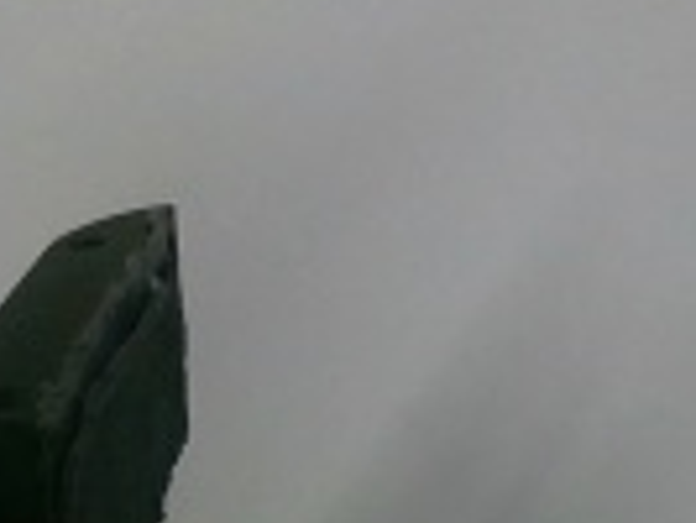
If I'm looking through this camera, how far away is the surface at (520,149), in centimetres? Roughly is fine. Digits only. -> 21
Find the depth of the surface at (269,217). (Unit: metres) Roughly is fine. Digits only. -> 0.20
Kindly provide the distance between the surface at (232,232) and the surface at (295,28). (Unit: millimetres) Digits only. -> 47
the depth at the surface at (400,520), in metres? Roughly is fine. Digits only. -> 0.17
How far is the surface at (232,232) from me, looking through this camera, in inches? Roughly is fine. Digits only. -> 8
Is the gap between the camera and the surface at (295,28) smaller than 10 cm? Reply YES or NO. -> NO.
